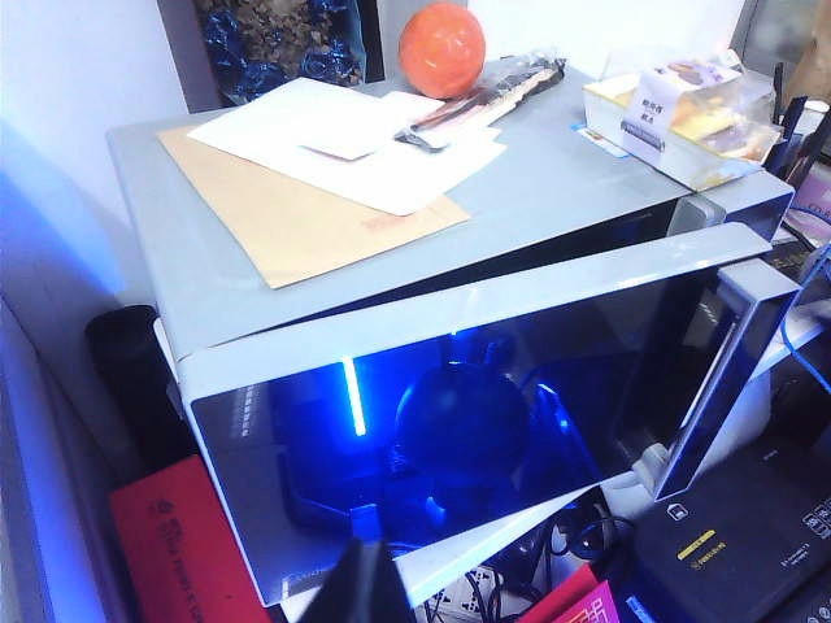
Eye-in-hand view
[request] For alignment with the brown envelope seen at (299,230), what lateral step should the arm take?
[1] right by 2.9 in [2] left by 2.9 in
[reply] [2]
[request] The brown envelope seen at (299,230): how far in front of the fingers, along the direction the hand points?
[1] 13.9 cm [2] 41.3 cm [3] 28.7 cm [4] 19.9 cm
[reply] [3]
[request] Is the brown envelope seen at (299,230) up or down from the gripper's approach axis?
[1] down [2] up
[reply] [1]
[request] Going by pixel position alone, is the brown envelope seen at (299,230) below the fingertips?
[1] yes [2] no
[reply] [2]
